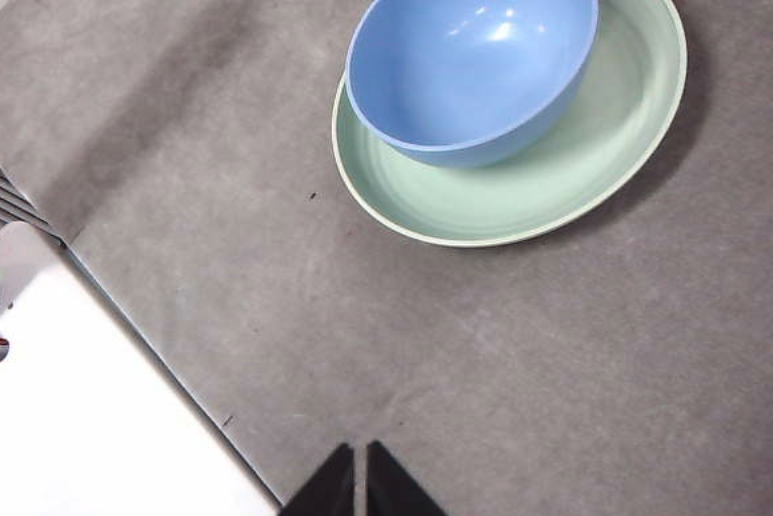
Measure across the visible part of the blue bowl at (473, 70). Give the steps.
Actual size: about 12.8 cm
Edges: (345, 84), (577, 84)
Size in the image = 577 - 345 = 232 px
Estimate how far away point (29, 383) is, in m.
0.453
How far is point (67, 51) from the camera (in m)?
0.569
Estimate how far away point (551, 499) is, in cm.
29.1
